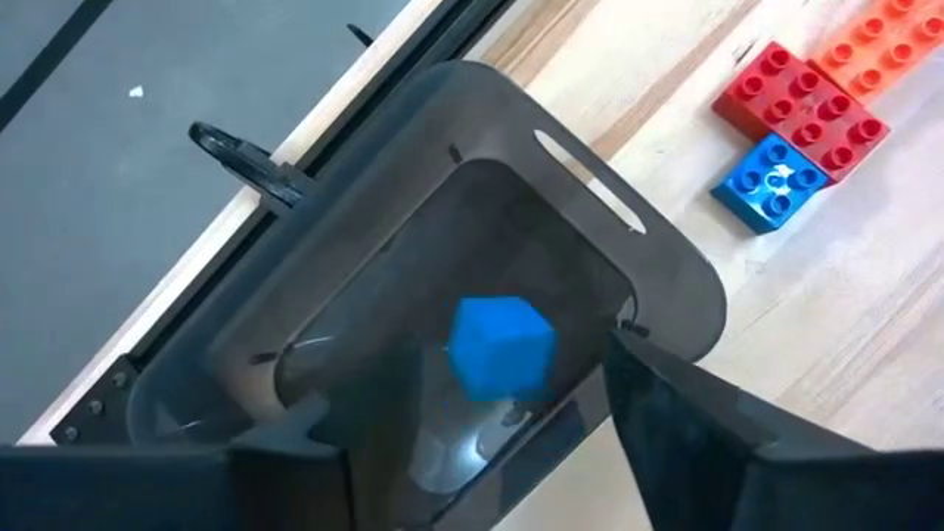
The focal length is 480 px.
(1) Which image half, right or left, should the arm drop a lid in so it is on the other side from the small blue brick at pixel x=775, y=179?
Solution: Left.
(2) Which way should the gripper move sideways to back away from the orange brick at pixel x=887, y=39, left or right, from the camera's view?
Solution: Left.
